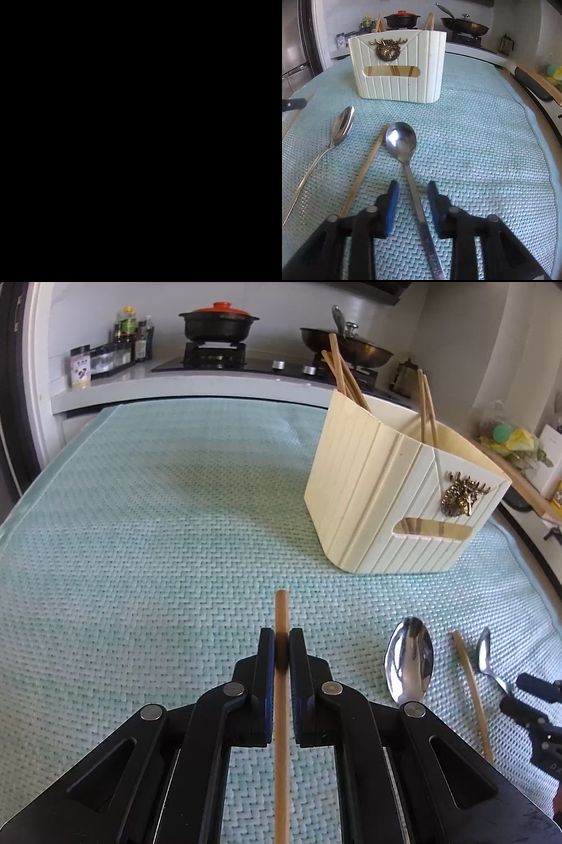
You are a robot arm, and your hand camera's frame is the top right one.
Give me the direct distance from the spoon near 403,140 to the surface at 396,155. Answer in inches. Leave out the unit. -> 0.7
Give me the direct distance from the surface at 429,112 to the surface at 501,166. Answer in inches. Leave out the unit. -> 5.4
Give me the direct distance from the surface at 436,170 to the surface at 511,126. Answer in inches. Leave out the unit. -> 6.8
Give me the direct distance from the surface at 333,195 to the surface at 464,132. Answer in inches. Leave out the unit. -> 7.3
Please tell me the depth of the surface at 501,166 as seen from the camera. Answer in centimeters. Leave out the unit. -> 14.9
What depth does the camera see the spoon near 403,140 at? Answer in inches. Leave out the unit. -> 5.9
